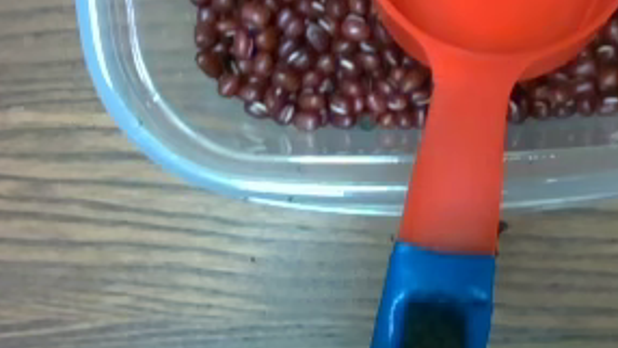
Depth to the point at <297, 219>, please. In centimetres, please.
The point at <297, 219> sits about 23.1 centimetres away.
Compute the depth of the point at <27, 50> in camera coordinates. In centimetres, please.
Depth: 24.3 centimetres.
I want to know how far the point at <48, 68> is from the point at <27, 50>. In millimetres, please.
Estimated: 9 millimetres.
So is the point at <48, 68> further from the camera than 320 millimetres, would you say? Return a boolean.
False
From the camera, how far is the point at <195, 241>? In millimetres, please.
Looks like 239 millimetres.
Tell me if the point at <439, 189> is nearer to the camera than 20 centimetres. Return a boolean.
True
